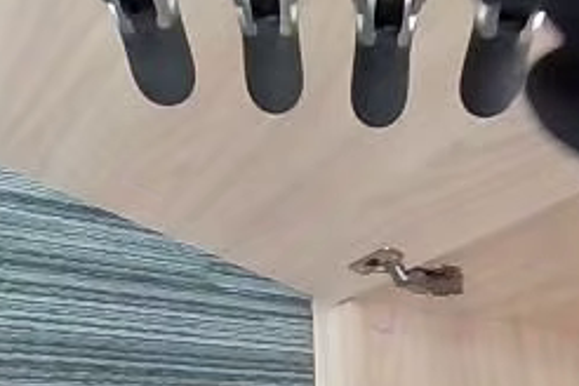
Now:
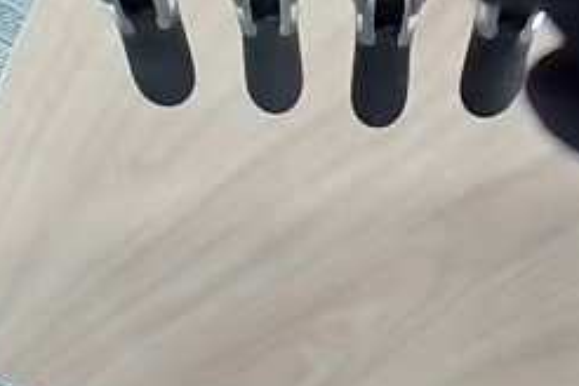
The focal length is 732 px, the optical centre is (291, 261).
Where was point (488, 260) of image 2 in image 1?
out of view
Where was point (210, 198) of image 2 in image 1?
out of view
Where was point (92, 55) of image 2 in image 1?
out of view
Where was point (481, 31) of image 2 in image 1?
on the gripper
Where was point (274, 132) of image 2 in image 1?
out of view
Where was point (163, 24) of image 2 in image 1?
on the gripper
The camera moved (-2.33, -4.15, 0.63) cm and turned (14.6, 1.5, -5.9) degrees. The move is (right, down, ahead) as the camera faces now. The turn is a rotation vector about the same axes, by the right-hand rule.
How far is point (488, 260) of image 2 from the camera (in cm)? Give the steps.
In image 1: out of view, so can't triangulate
Estimated depth ≈ 27.2 cm
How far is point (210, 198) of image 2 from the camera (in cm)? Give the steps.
In image 1: out of view, so can't triangulate
Estimated depth ≈ 27.9 cm
